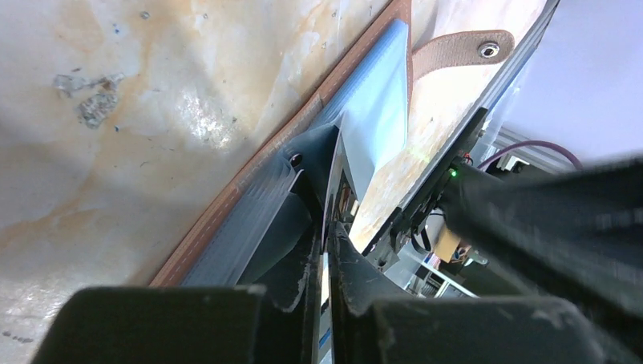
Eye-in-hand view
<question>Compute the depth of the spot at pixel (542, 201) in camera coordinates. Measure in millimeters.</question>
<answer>125 millimeters.</answer>
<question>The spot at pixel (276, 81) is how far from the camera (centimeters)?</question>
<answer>10.5 centimeters.</answer>
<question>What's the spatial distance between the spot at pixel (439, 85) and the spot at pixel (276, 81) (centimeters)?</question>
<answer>17.1 centimeters.</answer>
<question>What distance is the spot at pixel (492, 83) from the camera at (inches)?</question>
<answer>15.9 inches.</answer>
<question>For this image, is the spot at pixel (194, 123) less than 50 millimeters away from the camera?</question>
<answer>Nope.</answer>
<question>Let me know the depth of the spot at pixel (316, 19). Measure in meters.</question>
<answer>0.105 meters.</answer>
